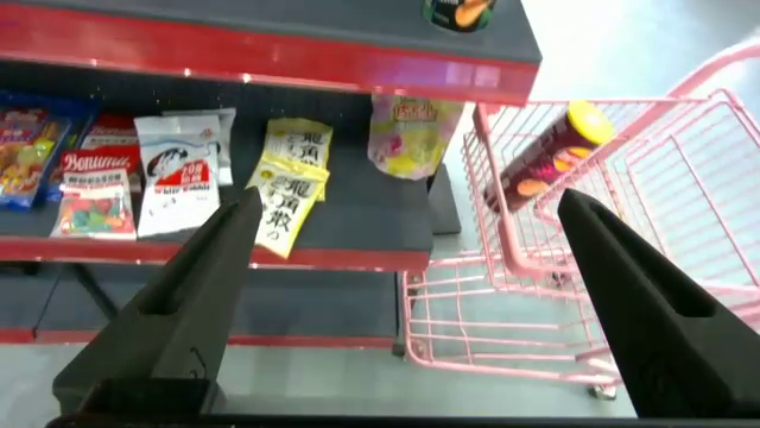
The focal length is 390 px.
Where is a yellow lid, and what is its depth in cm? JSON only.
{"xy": [589, 123], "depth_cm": 50.6}
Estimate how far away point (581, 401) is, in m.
1.15
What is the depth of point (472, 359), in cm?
113.1
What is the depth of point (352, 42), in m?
0.34
